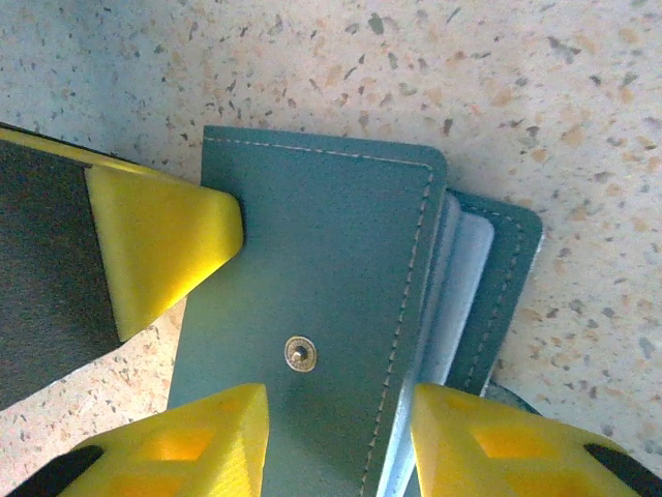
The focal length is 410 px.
How much should the hand move in the plane at right angles to the fingers to point right at the holder at [320, 260] in m? Positive means left and down.
=> 0.004, -0.029
How far is the holder at [320, 260] in front of your fingers, counting only the gripper's forward direction in m?
=> 0.015
